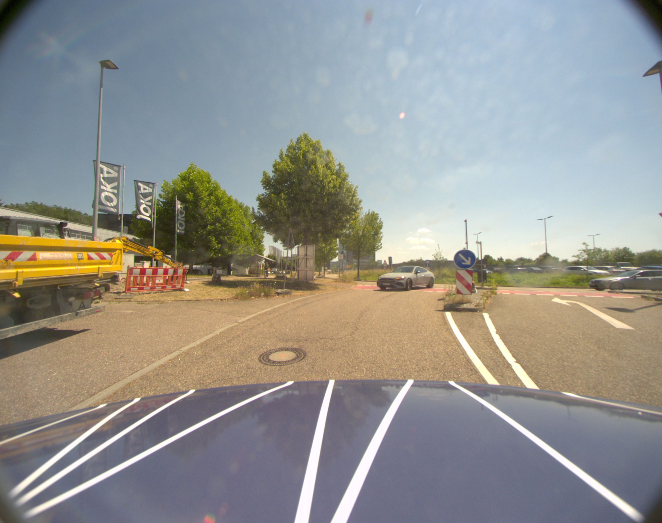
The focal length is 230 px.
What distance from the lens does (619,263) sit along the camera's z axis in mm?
74471

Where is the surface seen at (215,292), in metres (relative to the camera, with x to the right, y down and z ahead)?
(-5.59, 1.36, 11.09)

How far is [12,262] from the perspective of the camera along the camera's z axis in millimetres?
3238

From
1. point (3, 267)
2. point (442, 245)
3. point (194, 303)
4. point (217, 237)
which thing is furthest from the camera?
point (217, 237)

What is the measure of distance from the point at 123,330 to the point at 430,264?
3638cm

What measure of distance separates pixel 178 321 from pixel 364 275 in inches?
1711

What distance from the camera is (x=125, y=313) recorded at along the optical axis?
682 cm

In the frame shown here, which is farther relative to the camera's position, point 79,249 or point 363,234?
point 363,234

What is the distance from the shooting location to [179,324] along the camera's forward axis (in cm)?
607

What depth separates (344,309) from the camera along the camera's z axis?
8.87 meters

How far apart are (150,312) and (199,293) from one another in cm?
372

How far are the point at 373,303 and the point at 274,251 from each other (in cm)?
5608

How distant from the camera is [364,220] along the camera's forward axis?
3229 centimetres

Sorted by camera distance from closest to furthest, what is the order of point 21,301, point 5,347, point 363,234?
1. point 5,347
2. point 21,301
3. point 363,234

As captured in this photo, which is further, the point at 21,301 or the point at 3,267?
the point at 21,301

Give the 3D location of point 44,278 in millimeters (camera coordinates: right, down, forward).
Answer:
(-4575, 224, 3690)

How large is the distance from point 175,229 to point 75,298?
18.9m

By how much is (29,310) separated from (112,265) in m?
1.42

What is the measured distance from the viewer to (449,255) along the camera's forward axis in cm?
724

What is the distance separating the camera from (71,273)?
4.20 metres

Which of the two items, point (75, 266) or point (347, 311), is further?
point (347, 311)

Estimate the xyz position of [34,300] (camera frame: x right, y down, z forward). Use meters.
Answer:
(-5.11, 0.63, 3.98)

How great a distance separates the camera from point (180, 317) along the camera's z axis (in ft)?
21.9
